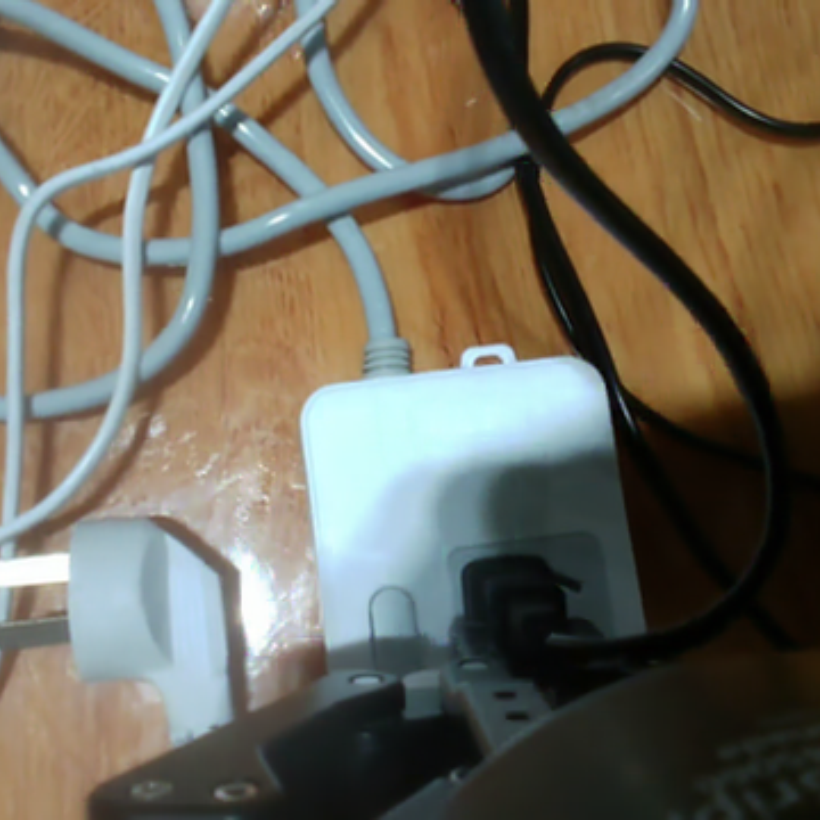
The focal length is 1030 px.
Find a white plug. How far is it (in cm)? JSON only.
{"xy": [142, 625], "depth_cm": 22.1}
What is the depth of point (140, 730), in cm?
24.8
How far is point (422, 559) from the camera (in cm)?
22.5
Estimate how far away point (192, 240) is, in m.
0.245
